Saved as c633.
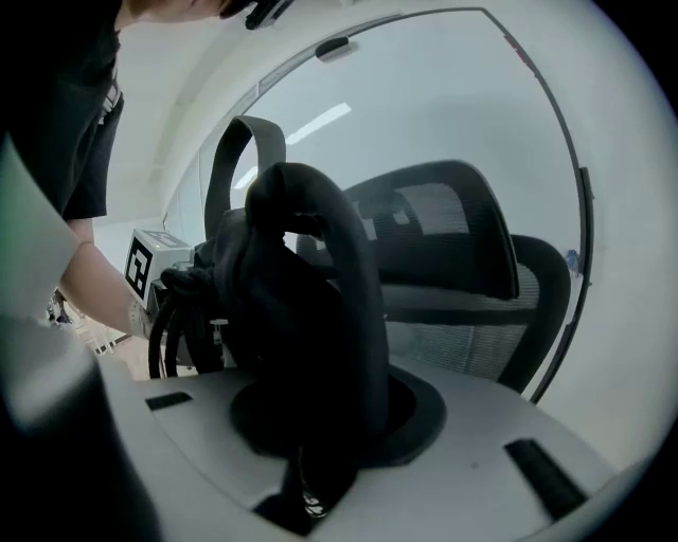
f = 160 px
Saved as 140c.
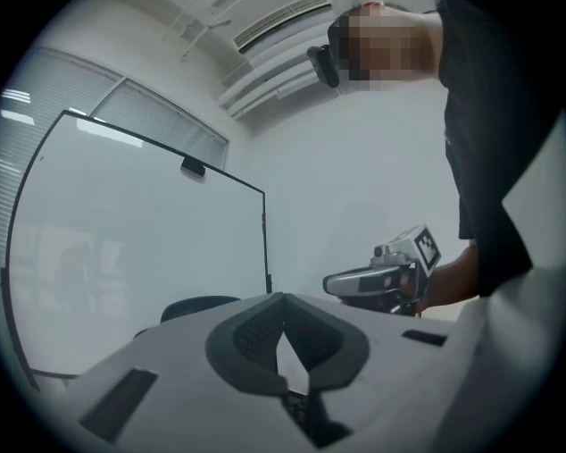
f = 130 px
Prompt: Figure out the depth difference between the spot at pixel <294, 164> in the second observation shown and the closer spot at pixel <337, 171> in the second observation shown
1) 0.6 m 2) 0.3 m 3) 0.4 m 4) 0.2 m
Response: 4) 0.2 m

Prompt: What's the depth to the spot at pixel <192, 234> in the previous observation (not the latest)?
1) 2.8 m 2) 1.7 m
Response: 2) 1.7 m

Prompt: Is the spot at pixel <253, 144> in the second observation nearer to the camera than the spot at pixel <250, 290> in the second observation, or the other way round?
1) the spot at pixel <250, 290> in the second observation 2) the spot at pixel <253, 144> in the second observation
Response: 1) the spot at pixel <250, 290> in the second observation

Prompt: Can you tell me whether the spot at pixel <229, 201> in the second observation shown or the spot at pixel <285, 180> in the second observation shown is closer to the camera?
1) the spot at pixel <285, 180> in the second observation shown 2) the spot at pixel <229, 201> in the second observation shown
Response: 2) the spot at pixel <229, 201> in the second observation shown

